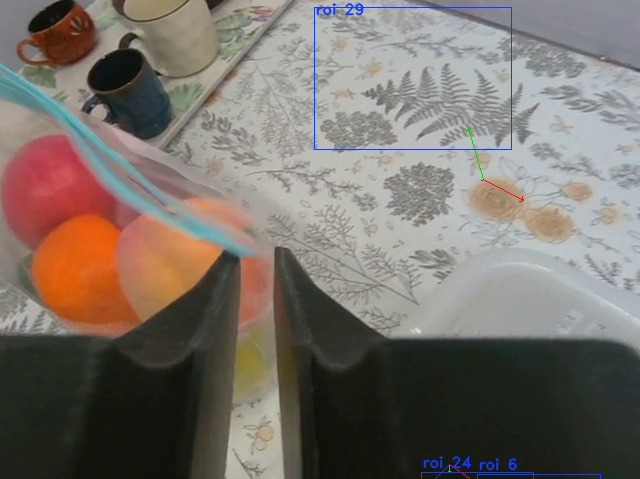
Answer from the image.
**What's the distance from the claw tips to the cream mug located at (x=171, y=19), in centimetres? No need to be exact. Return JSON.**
{"answer_cm": 40}

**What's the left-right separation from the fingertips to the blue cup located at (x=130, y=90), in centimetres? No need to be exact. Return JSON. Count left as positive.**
{"left_cm": 13}

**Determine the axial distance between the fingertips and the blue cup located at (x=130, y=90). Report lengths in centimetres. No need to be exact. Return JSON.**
{"answer_cm": 29}

